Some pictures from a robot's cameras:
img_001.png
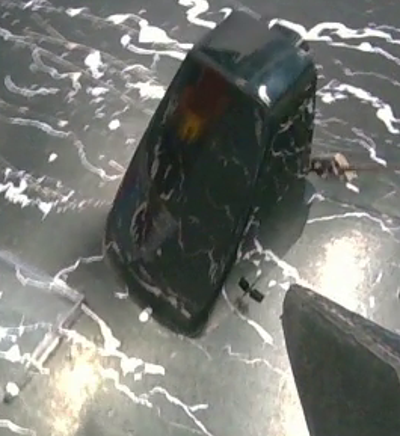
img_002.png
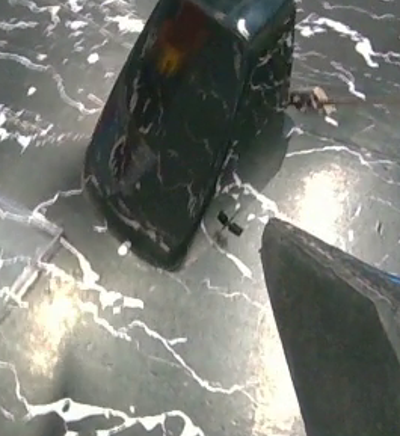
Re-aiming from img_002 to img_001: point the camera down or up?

Up

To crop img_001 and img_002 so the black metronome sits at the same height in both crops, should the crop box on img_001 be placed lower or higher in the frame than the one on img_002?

Lower

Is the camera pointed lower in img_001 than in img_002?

No

